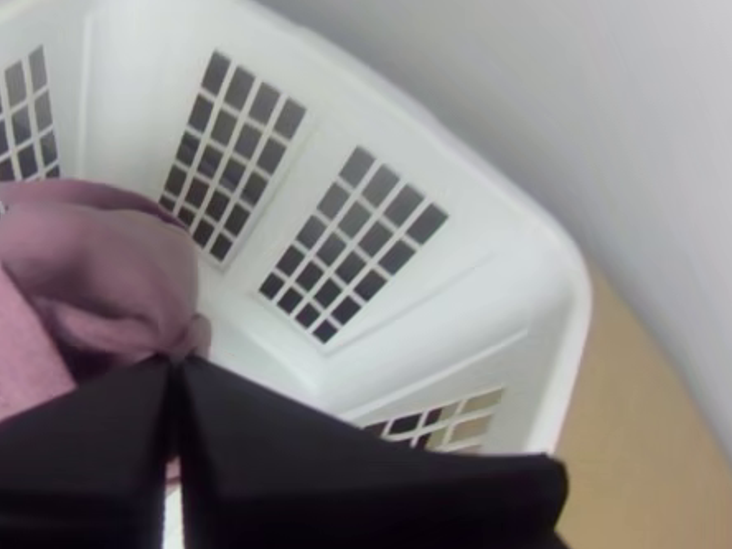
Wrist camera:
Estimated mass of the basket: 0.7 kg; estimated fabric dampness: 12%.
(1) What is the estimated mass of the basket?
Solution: 0.7 kg
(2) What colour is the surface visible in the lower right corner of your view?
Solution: Tan or light brown
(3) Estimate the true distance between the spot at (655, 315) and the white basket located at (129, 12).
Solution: 24.4 inches
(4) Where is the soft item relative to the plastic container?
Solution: Inside the white basket
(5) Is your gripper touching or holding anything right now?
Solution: The dark gripper appears to be at the crumpled mauve fabric, but it's unclear whether it is gripping it.
